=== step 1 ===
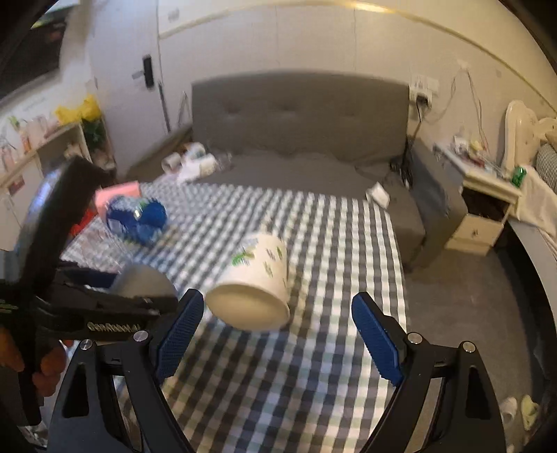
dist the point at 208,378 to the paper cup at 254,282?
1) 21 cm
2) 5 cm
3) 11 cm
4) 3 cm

3)

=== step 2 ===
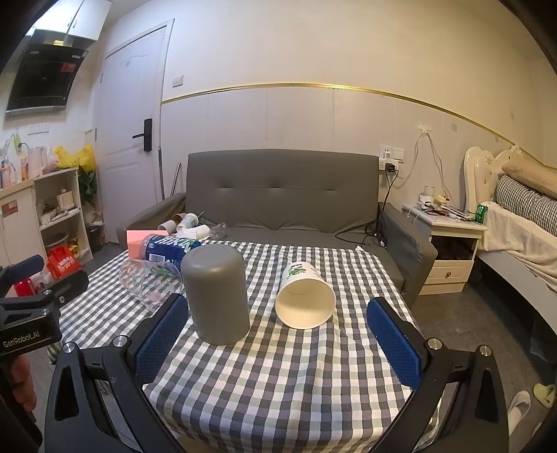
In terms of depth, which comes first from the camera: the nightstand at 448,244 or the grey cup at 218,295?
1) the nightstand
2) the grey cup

2)

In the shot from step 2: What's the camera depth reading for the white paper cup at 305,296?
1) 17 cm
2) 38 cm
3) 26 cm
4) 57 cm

3)

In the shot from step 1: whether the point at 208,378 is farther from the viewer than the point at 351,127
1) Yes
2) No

2)

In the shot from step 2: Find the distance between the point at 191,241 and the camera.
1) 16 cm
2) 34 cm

2)

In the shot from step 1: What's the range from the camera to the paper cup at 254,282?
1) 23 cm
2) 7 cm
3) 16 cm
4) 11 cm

3)

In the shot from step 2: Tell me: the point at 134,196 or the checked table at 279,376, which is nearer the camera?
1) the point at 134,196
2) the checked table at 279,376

2)

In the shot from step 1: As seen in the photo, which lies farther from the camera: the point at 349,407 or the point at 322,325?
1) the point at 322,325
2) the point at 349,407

1)

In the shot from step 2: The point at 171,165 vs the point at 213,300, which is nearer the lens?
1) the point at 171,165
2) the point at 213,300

2)

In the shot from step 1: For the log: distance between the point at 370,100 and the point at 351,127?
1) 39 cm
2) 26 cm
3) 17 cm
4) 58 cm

3)

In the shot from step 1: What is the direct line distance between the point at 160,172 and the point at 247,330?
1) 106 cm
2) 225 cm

1)

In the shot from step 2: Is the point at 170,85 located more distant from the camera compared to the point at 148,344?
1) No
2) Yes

2)

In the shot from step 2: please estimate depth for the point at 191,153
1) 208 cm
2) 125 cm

2)

